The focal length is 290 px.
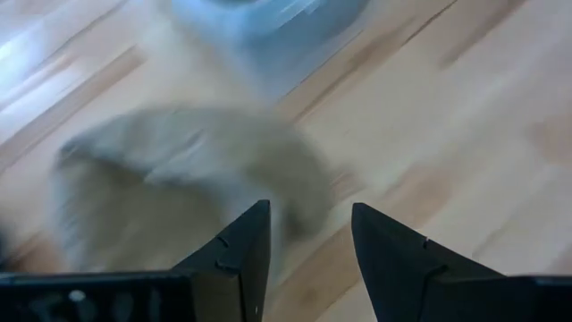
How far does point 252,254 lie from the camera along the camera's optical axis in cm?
7.1

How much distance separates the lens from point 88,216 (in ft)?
0.67

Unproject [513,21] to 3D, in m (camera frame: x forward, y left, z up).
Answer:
(0.295, -0.232, 0.147)

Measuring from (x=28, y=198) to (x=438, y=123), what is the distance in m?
0.39

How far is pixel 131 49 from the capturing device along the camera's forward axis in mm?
289

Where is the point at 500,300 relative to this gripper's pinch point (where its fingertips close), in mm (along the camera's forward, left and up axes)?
(-67, -22, -1)

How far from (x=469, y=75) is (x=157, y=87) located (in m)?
0.31

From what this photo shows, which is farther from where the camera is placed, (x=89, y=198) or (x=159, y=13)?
(x=159, y=13)

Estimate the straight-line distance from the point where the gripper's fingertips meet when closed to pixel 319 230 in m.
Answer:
0.16

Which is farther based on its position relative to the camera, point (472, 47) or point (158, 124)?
point (472, 47)

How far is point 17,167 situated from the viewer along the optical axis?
269 mm

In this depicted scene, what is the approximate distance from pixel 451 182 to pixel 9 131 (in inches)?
16.63

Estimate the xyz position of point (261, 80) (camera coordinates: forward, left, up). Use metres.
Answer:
(0.284, 0.027, 0.082)

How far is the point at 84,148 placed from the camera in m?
0.21

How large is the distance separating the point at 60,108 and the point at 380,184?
316mm

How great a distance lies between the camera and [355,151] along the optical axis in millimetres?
273

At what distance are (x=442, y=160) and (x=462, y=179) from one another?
2.5cm

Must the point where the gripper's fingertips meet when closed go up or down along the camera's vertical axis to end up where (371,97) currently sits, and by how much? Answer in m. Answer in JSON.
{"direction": "up", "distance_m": 0.084}

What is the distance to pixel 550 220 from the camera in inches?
10.31

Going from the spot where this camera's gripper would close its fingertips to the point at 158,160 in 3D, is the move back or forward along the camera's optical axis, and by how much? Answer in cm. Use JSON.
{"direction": "forward", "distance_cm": 8.8}

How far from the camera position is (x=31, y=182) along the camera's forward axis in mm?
266

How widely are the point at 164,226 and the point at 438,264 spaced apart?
0.21 meters

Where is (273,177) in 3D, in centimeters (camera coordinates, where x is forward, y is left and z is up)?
(20.3, 1.0, -0.9)

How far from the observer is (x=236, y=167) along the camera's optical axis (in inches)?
7.57
